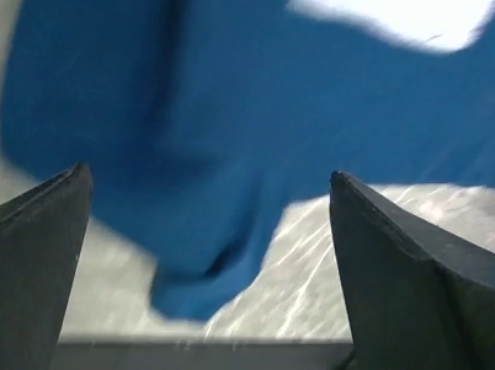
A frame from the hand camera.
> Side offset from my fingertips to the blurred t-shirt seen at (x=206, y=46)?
Left 0.7 centimeters
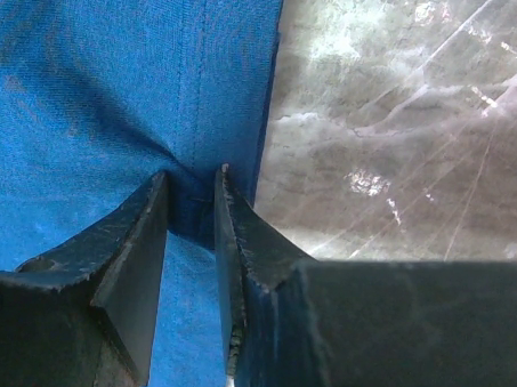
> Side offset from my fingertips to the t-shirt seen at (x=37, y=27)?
Left 4.6 centimeters
